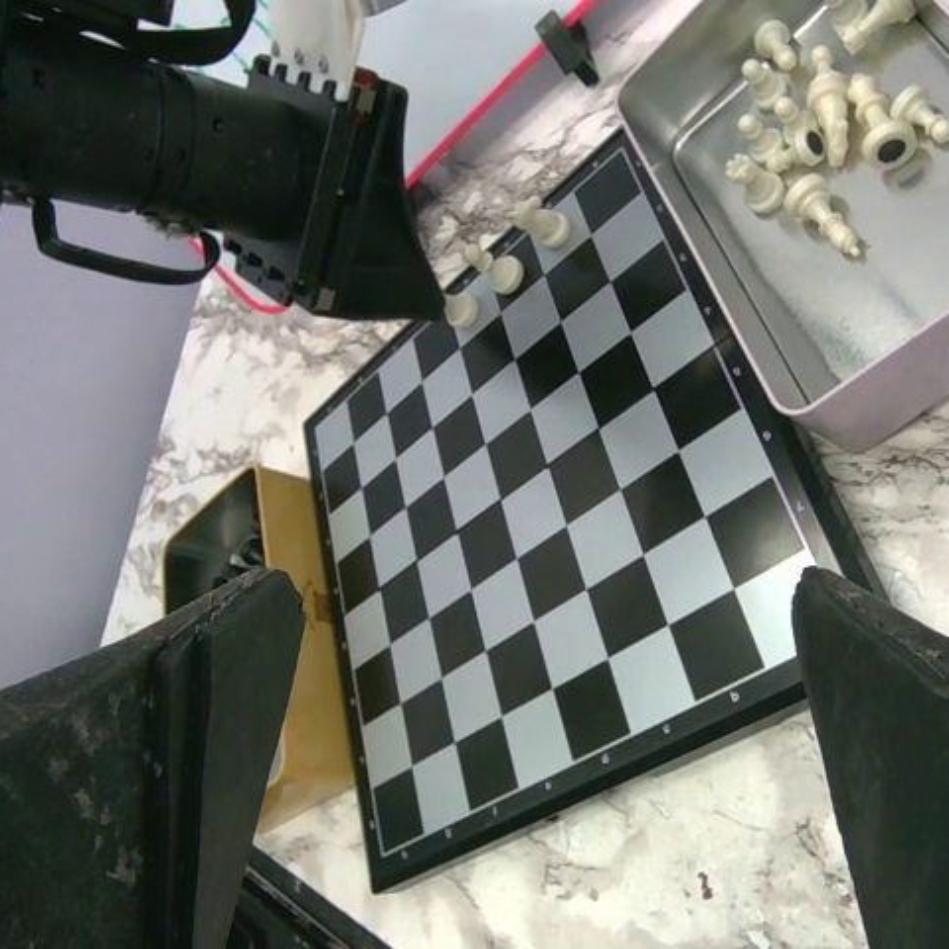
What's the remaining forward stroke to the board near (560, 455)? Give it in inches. Estimated 7.1 inches.
